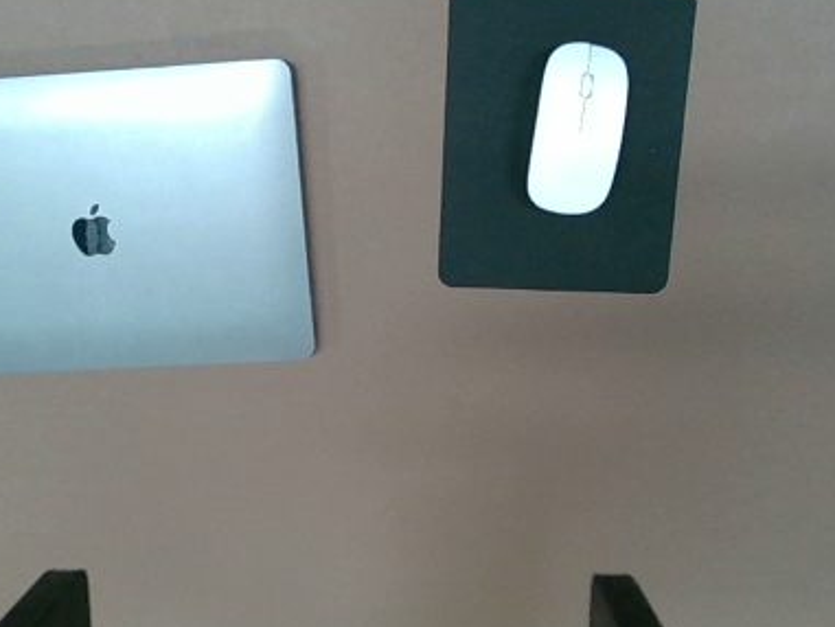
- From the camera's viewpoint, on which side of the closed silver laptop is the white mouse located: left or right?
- right
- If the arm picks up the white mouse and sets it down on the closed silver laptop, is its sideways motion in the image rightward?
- no
